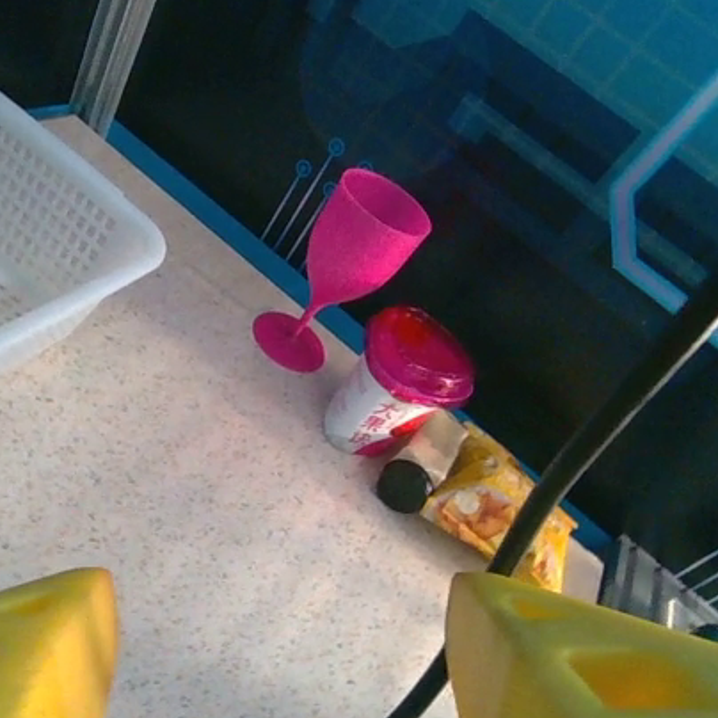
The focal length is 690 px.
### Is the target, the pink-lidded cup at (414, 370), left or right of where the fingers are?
Looks like right.

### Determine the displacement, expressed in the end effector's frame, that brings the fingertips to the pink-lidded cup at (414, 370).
You'd move 3.8 inches right, 6.5 inches down and 14.9 inches forward.

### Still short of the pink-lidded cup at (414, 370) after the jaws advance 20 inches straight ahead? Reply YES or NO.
NO

